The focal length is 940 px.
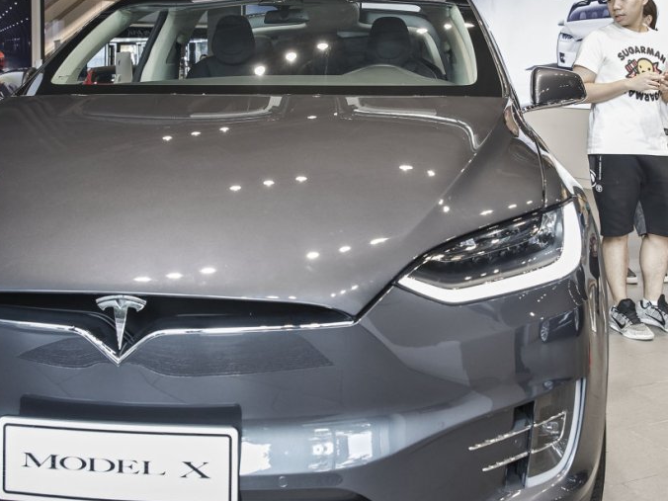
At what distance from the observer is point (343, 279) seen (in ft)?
4.22

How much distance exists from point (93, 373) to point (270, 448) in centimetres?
25

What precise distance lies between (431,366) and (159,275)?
39 cm

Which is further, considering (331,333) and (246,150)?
(246,150)

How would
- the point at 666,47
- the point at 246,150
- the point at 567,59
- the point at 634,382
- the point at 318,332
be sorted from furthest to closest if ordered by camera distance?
the point at 567,59 > the point at 666,47 > the point at 634,382 > the point at 246,150 > the point at 318,332

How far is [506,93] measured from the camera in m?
2.05

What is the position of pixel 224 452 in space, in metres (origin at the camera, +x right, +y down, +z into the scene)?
(-0.14, 0.27, 1.25)

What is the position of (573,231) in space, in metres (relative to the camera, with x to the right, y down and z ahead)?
(0.38, -0.03, 1.50)

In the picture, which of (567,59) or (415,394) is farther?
(567,59)

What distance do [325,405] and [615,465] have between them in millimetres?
1343

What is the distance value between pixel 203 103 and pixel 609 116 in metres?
2.10

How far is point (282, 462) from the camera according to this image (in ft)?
4.13

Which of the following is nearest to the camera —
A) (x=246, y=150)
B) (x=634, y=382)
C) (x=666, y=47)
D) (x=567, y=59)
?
(x=246, y=150)

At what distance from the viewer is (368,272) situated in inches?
51.1

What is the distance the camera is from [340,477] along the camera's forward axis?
1260mm

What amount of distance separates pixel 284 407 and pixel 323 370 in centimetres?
7

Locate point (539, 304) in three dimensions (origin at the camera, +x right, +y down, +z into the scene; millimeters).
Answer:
(297, 78, 1370)

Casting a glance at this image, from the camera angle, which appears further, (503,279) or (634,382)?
(634,382)

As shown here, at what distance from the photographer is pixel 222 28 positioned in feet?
7.78

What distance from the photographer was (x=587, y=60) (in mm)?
3565

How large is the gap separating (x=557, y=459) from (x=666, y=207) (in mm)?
2346

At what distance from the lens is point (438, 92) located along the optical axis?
6.76 ft

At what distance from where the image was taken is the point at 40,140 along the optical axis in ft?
5.53
